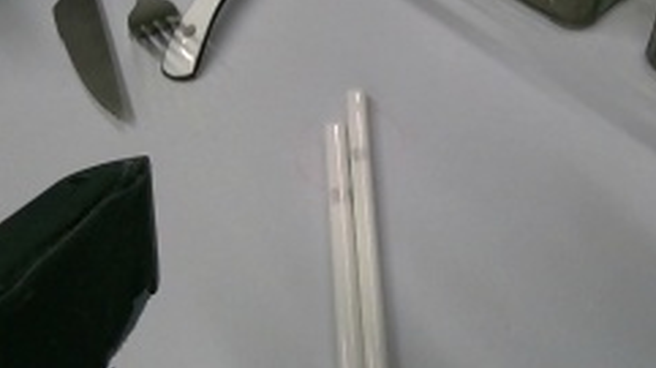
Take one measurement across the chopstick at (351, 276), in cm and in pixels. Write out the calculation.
Physical size ≈ 1.3 cm
Endpoints: (335, 278), (378, 274)
Apparent size = √((378 - 335)² + (278 - 274)²) = 43 px
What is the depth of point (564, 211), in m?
0.18
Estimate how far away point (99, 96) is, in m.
0.24
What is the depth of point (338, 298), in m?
0.18
